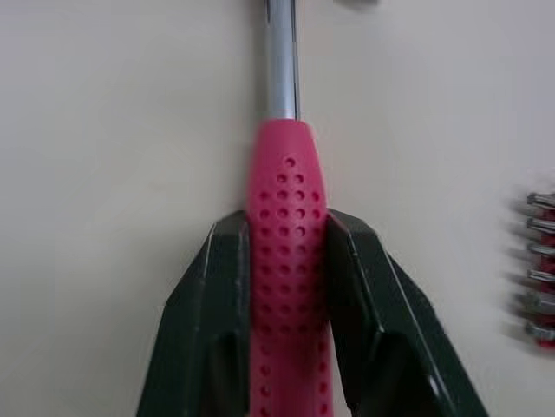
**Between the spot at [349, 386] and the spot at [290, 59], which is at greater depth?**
The spot at [290, 59]

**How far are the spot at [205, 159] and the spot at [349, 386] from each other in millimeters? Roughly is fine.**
68 millimetres

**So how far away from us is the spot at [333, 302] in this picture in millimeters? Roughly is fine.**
77 millimetres

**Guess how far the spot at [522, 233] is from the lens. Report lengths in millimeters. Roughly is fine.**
101 millimetres

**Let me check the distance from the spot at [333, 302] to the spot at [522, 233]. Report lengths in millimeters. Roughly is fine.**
67 millimetres

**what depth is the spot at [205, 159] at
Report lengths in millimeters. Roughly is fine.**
98 millimetres

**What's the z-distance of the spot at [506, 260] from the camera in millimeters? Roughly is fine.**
99 millimetres

